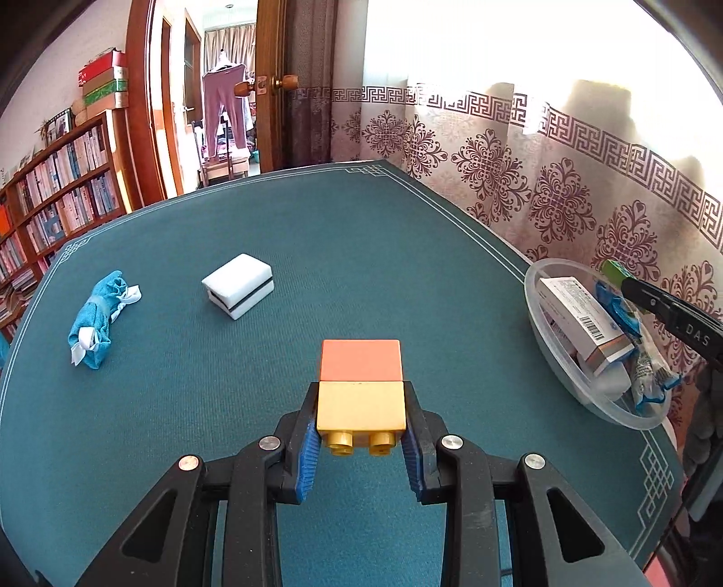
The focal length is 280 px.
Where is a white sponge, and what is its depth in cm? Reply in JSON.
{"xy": [237, 286], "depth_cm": 21.4}
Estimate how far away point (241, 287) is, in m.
0.216
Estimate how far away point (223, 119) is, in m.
1.950
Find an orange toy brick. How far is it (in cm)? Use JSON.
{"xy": [345, 359], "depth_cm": 10.7}
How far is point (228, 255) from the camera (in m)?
0.290
